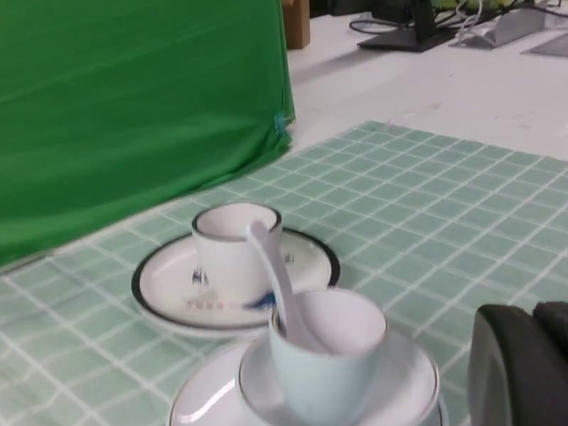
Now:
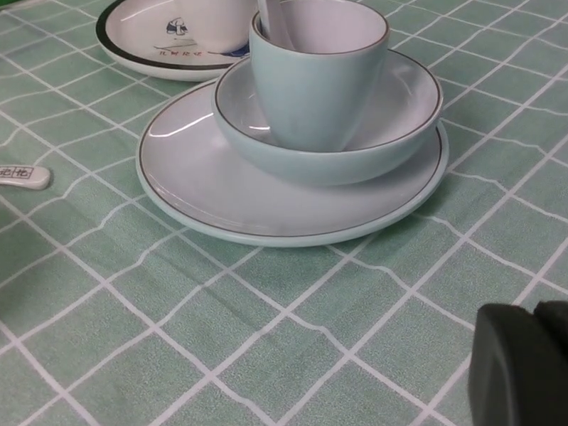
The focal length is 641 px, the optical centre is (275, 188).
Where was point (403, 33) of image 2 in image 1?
[402, 285]
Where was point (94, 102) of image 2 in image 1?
[127, 359]
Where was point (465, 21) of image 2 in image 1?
[458, 272]
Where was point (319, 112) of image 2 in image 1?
[331, 397]
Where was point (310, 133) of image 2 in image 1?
[323, 413]
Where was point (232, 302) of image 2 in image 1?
out of view
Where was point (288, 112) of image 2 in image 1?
[304, 396]
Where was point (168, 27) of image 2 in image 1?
[193, 276]
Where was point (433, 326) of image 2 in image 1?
out of view
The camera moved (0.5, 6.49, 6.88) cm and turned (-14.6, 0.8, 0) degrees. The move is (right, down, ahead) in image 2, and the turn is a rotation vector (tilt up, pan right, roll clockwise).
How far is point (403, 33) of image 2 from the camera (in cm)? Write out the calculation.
In image 1: (402, 285)
Lens distortion: small
Corrected for the turn = (402, 285) rotated by (14.6, -0.8, 0) degrees = (392, 121)
Shift in y = 121 − 33 = 88 px
Pixels from centre = 121 − 188 = -67 px
Depth = (focal length × move down − pixels from centre × move ahead) ÷ shift = (641 × 6.49 − (-67) × 6.88) ÷ 88 = (4160.09 − (-460.96)) ÷ 88 = 4621.05 ÷ 88 = 52.5 cm
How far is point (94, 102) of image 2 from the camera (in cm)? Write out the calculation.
In image 1: (127, 359)
Lens distortion: small
Corrected for the turn = (127, 359) rotated by (14.6, -0.8, 0) degrees = (123, 192)
Shift in y = 192 − 102 = 90 px
Pixels from centre = 192 − 188 = 4 px
Depth = (focal length × move down − pixels from centre × move ahead) ÷ shift = (641 × 6.49 − 4 × 6.88) ÷ 90 = (4160.09 − 27.52) ÷ 90 = 4132.57 ÷ 90 = 45.9 cm
